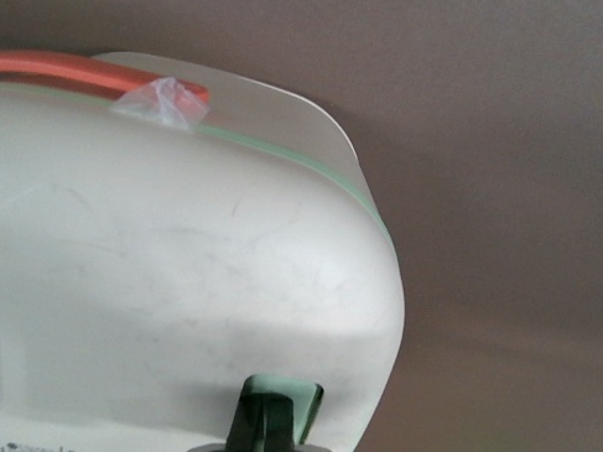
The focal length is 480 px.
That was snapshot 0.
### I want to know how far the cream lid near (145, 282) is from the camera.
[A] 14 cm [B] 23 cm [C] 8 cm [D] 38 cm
[A]

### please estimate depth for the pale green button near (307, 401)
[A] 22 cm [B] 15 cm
[B]

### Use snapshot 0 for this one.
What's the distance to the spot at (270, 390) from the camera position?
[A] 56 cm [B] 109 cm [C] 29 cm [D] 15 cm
[D]

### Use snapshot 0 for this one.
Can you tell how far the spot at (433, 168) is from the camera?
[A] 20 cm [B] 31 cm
[B]

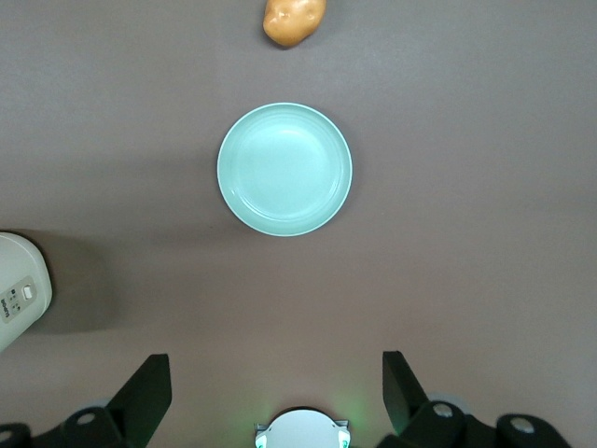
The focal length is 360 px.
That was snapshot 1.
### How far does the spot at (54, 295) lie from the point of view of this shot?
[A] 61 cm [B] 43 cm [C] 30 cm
[A]

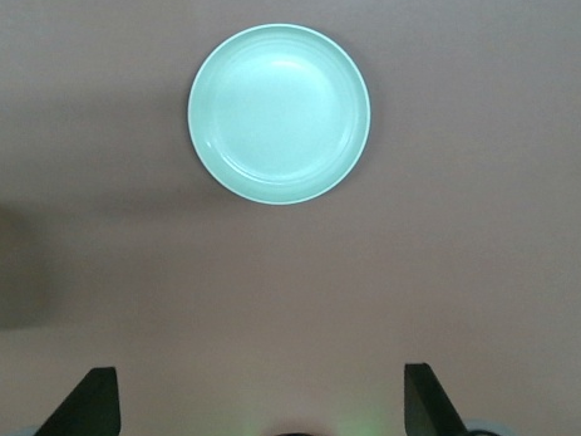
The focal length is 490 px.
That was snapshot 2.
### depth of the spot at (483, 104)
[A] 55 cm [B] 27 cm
[A]

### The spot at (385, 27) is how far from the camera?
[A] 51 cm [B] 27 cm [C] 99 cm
[A]

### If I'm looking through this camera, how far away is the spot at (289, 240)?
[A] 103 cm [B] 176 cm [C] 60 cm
[C]

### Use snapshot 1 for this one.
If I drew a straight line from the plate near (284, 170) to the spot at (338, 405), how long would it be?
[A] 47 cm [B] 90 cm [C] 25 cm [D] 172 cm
[A]

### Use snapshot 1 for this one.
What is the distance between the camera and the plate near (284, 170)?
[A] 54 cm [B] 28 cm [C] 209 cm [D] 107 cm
[A]

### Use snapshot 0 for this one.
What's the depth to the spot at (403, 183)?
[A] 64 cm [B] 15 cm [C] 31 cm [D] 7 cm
[C]

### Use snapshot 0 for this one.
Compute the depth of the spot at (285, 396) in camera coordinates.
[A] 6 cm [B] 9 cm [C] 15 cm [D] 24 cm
[C]

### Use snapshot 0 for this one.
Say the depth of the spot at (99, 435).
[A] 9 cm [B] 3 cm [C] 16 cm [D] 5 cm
[C]

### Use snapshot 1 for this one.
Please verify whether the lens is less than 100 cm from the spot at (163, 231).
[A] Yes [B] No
[A]

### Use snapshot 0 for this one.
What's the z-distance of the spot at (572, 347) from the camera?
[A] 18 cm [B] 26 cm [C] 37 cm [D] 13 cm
[C]

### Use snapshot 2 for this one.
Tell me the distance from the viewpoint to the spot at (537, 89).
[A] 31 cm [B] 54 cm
[B]

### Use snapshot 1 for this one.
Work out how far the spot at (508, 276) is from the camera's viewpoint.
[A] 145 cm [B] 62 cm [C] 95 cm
[B]

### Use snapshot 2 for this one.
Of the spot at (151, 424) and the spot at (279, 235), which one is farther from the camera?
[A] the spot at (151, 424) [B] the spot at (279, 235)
[A]

